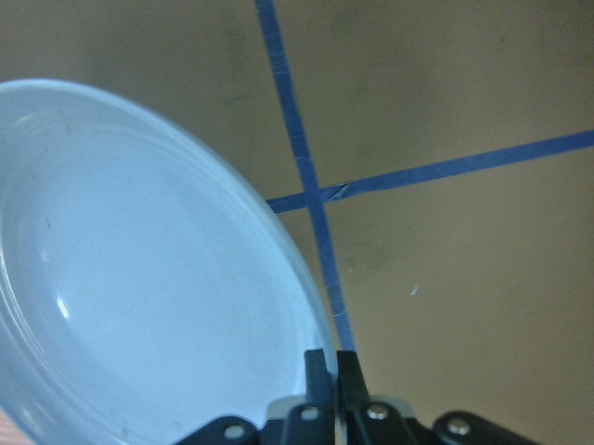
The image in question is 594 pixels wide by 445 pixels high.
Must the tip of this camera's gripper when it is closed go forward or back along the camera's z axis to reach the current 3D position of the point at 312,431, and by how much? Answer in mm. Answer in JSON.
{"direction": "back", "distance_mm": 54}

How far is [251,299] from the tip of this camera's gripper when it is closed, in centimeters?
6.8

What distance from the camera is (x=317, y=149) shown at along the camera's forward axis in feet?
0.85

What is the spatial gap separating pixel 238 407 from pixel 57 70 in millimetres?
220

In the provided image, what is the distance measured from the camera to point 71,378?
0.751 feet

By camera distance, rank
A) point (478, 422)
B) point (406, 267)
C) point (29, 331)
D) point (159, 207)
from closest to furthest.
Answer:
point (478, 422) < point (159, 207) < point (29, 331) < point (406, 267)

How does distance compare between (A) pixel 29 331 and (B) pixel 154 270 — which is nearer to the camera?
(B) pixel 154 270

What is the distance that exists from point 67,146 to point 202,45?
102mm

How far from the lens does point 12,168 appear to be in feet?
0.61

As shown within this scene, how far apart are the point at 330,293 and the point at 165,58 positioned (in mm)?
177

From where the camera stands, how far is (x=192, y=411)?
21.8cm

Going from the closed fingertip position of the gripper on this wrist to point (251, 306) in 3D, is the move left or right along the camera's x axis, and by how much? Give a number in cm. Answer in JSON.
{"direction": "left", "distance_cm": 3.6}

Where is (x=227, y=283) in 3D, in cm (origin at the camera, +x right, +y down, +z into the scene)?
(-3.6, 3.1, 22.0)

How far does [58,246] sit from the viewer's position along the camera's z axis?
229 mm

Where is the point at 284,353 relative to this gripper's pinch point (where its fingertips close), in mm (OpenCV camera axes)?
(-18, 2, 36)

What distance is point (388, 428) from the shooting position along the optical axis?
0.11m

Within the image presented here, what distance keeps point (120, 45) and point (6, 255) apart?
130 millimetres

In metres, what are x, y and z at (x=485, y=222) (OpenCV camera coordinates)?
(0.116, 0.000, 0.269)

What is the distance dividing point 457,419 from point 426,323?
0.19m

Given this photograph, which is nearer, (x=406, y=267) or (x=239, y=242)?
(x=239, y=242)

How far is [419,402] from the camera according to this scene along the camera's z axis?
31.1 cm

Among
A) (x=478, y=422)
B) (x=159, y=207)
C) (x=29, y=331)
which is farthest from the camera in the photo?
(x=29, y=331)

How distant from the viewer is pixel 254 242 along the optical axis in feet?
0.71

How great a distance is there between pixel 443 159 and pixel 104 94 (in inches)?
7.98

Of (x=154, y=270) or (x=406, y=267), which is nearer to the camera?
(x=154, y=270)

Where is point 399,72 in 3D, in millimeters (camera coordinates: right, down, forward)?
(57, -85, 245)

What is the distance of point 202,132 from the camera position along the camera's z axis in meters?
0.26
